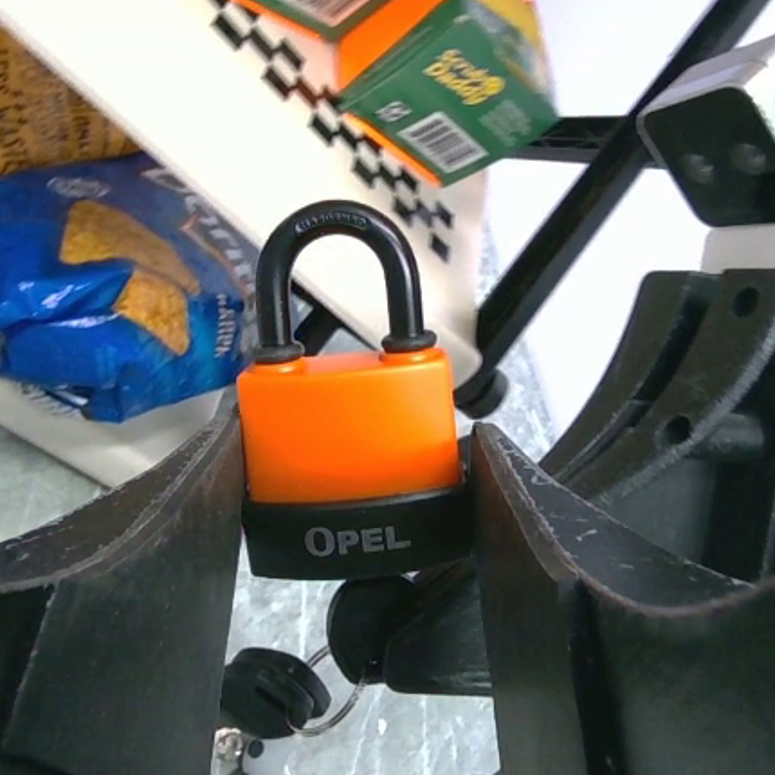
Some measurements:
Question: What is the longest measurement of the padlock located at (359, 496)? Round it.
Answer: It comes to about 3 inches.

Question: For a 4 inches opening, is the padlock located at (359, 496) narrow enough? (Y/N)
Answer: Y

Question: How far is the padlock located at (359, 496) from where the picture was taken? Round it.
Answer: Roughly 5 inches.

